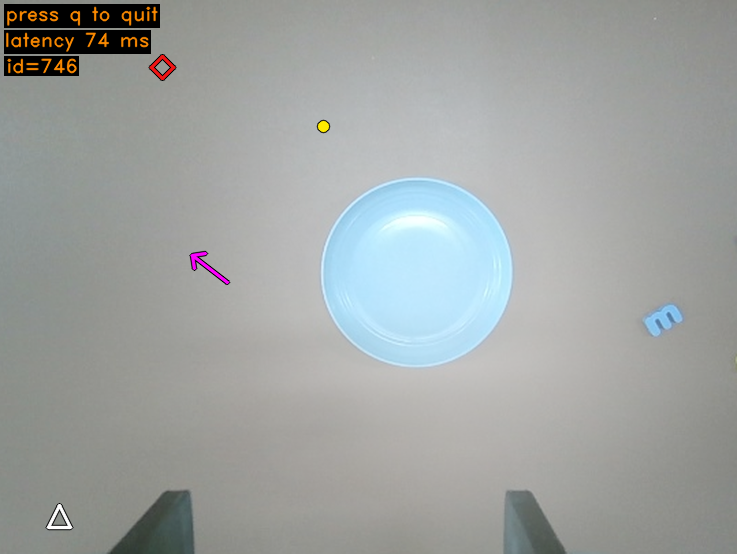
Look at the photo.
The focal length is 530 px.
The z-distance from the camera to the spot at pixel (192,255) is 57.8 centimeters.
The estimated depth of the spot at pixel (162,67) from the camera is 55.8 centimeters.
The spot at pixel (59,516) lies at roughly 61.9 centimeters from the camera.
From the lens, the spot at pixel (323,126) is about 55.7 centimeters away.
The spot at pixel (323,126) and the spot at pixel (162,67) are 17.6 centimeters apart.
